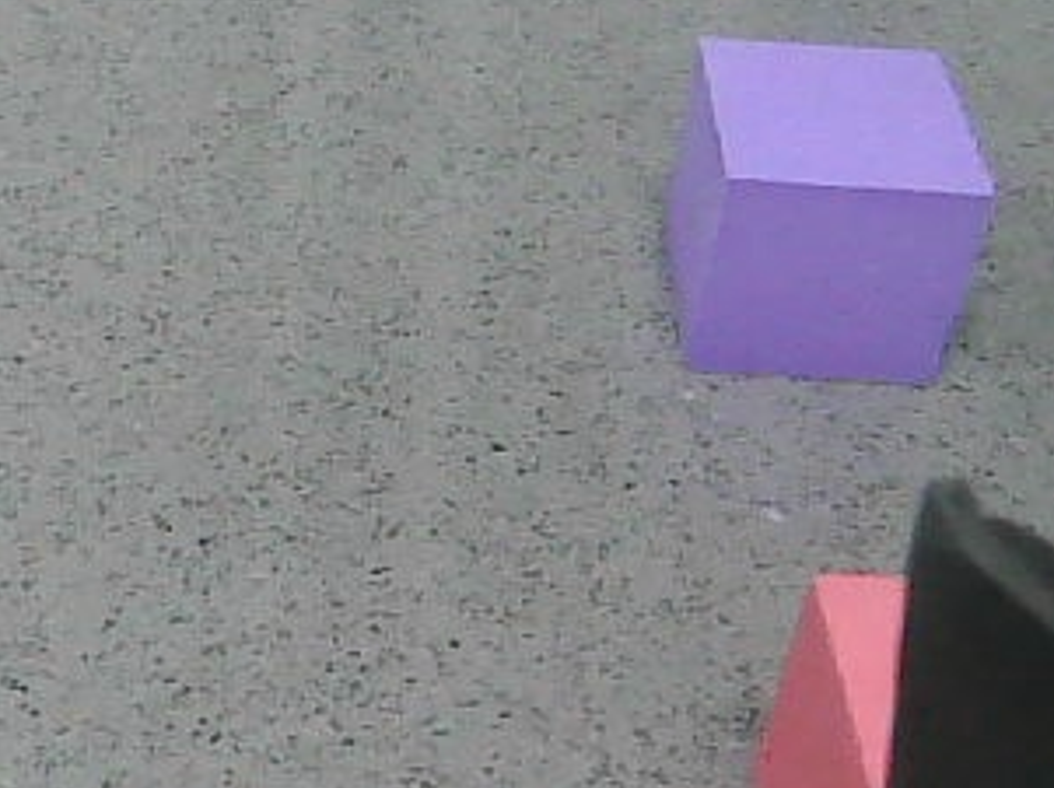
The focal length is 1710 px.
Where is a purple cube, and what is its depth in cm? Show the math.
Location: (828, 194)
Edges: (821, 377), (840, 48)
Apparent size = sqrt((840 - 821)**2 + (377 - 48)**2) = 330 px
True size ~ 8.2 cm
Depth = focal length * true size / apparent size = 1710 * 8.2 / 330 = 42.5 cm
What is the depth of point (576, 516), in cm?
38.3
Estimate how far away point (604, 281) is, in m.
0.448
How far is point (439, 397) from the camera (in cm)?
41.1
